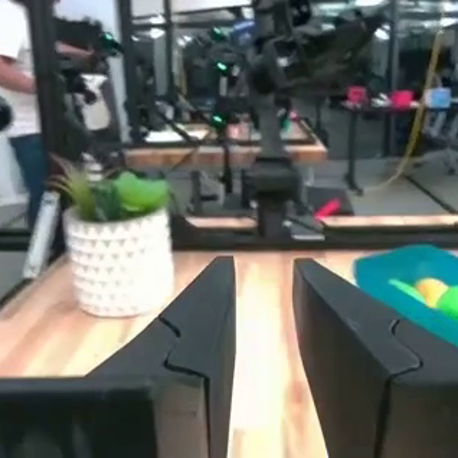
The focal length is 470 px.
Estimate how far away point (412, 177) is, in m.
4.870
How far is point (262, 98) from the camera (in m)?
0.741
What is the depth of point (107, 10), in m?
4.058
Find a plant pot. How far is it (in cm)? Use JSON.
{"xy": [120, 251], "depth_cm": 56.2}
